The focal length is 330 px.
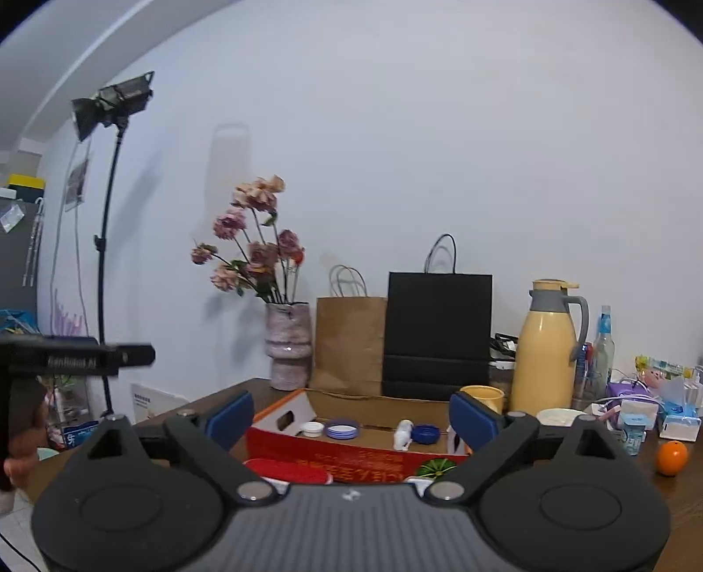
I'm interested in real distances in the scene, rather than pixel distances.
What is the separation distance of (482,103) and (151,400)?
5.497ft

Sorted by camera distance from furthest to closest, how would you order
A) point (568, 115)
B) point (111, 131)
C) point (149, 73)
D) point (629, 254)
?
point (111, 131) > point (149, 73) > point (568, 115) > point (629, 254)

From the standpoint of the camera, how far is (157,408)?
1160 millimetres

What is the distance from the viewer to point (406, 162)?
0.882 meters

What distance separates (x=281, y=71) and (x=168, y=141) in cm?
59.8

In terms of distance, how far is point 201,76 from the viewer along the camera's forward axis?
1.175m

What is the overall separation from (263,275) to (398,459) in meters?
0.562

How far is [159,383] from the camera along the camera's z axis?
117.0 centimetres

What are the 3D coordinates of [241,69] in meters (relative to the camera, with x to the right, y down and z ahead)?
(-0.457, -0.923, 1.101)

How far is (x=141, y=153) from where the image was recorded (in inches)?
49.89

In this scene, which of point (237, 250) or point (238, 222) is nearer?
point (238, 222)

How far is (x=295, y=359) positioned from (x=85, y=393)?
1575mm

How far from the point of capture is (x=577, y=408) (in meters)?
0.565

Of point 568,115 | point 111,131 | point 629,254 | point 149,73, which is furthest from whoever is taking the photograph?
point 111,131

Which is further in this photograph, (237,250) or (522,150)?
(237,250)

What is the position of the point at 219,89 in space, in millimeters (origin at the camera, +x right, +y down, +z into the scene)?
(-552, -847, 1128)

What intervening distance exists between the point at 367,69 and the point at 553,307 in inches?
36.27

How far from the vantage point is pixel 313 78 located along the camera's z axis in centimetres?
99.1

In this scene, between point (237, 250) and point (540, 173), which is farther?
point (237, 250)

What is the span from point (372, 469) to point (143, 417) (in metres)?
1.333

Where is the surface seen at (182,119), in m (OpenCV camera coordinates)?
(-0.745, -0.764, 1.186)

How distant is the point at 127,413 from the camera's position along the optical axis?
125.1 cm

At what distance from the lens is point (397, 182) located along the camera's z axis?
88.8 cm
